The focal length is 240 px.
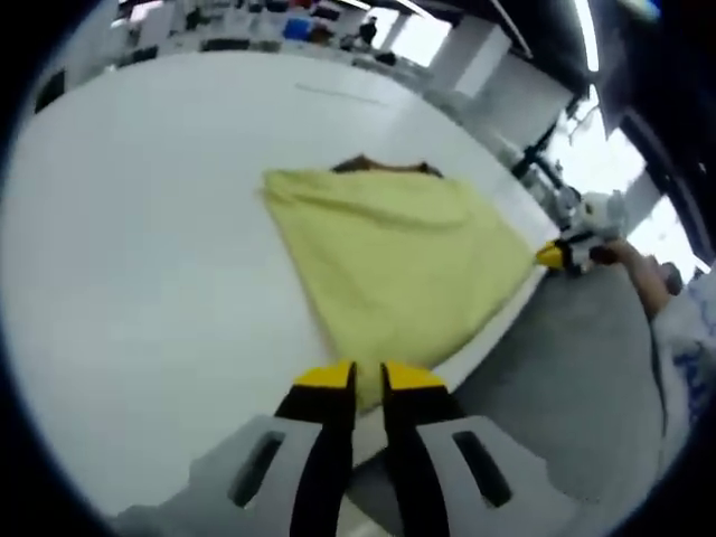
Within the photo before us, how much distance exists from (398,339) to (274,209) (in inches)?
5.39

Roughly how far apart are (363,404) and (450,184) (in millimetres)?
335

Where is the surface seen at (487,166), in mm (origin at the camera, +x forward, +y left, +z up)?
(604, -360, 291)

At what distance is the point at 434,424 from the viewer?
62 mm

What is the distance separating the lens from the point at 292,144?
25.3 cm

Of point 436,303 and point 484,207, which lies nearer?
point 436,303

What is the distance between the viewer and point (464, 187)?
37.1 centimetres

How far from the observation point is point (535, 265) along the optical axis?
348 millimetres

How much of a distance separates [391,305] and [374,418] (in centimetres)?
8.0

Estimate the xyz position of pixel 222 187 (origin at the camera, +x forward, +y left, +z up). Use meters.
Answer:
(0.173, 0.126, 0.067)

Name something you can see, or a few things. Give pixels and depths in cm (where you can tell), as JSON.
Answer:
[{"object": "white table", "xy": [135, 246]}, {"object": "yellow garment", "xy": [392, 263], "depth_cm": 19.2}]

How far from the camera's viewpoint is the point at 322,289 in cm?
15.6

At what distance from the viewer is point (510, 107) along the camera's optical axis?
3292 mm

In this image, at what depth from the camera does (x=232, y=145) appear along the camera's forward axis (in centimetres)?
20.9

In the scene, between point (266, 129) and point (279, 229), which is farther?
point (266, 129)

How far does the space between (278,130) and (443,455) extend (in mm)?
340

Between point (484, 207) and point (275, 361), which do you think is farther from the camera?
point (484, 207)

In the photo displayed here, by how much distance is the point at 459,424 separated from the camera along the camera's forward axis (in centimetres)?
6.0
